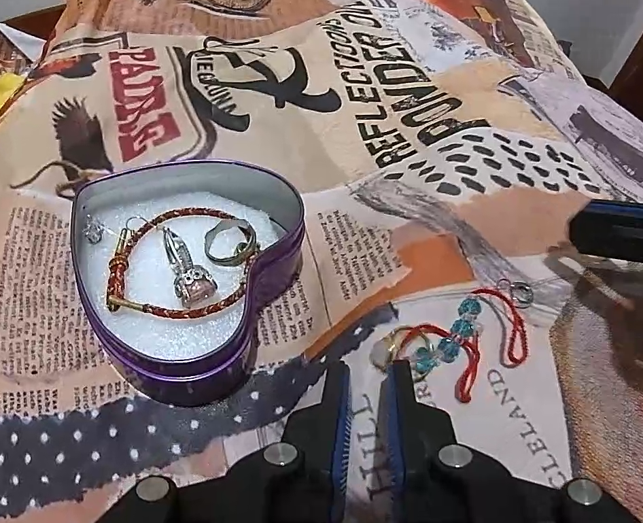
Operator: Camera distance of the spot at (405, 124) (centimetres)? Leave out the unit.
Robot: 25.6
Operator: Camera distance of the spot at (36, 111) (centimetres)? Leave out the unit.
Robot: 20.7
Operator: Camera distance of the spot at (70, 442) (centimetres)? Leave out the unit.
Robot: 12.9
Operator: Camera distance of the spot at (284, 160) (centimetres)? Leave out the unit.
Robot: 23.7
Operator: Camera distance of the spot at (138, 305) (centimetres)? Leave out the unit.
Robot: 14.1
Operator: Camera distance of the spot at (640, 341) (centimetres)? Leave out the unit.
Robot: 13.7
